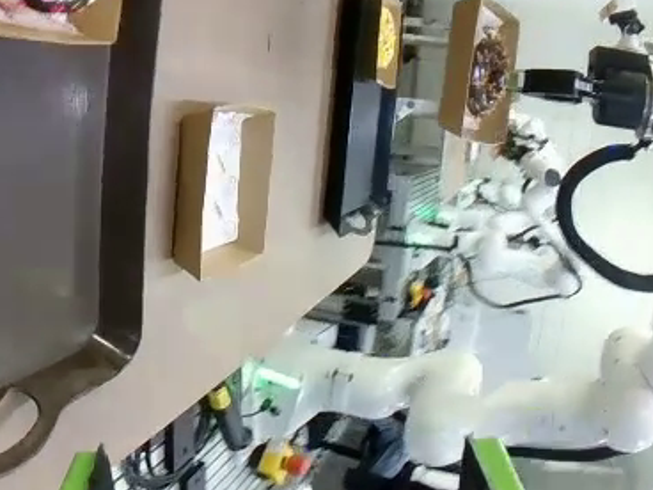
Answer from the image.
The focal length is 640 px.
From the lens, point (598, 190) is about 423.7cm away.
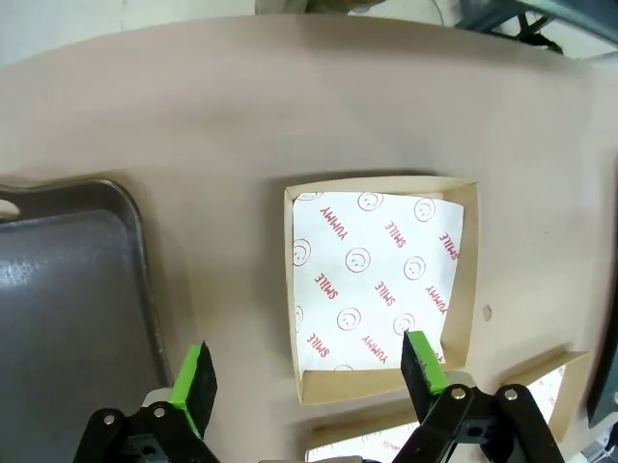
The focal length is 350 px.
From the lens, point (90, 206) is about 19.5cm away.
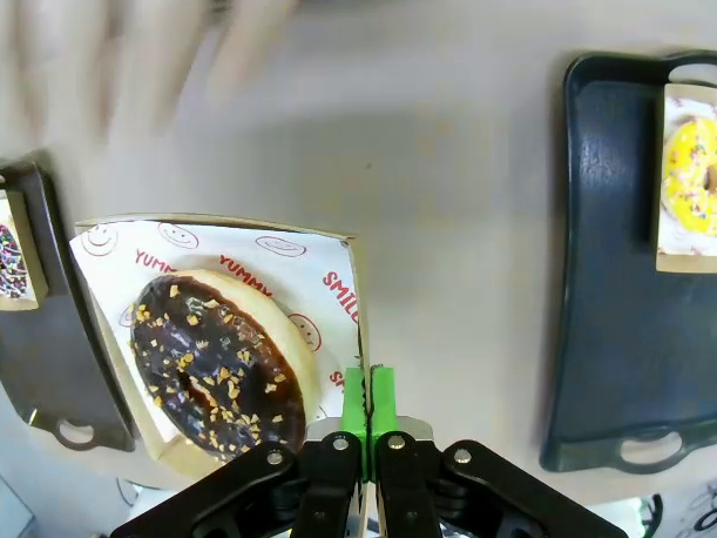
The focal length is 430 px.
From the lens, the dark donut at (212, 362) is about 14.4cm away.
